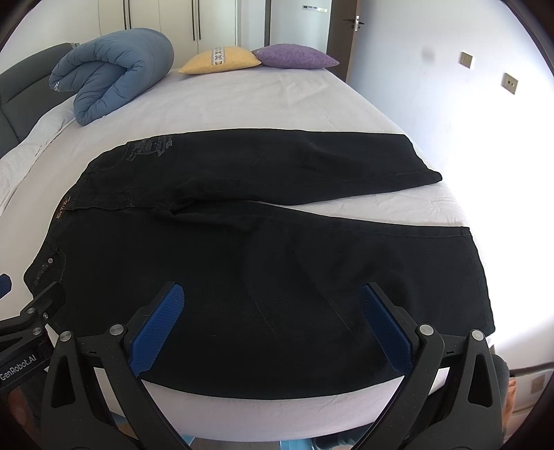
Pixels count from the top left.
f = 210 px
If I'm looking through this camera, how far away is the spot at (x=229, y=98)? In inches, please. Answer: 17.9 in
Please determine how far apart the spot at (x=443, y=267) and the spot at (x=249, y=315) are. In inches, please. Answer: 9.8 in
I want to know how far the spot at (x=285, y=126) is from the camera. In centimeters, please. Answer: 37.1 cm
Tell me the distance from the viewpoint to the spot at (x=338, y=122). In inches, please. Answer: 15.5 in
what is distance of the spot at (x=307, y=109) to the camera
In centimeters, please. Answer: 42.2 cm
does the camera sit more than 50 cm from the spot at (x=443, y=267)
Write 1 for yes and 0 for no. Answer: 0
